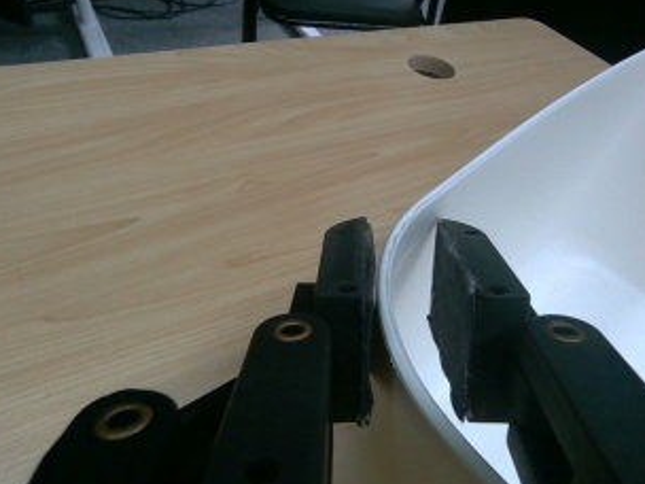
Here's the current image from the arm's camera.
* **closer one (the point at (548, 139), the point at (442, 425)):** The point at (442, 425).
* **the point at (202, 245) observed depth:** 0.273 metres.
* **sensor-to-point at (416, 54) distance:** 0.482 metres.
